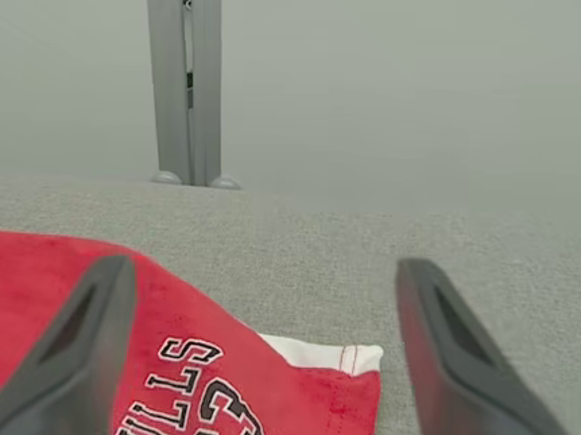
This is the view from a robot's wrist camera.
[request] From where this photo was taken, how far away is the spot at (429, 313)? Round it. Spell it out.
[reply] nine centimetres
[request] How far is the spot at (174, 195) from the spot at (86, 381)? Round it. Spell it out.
[reply] thirty-eight centimetres
[request] Where along the depth axis is the spot at (569, 387), counting from the camera? Round it. Spell it out.
[reply] thirty centimetres
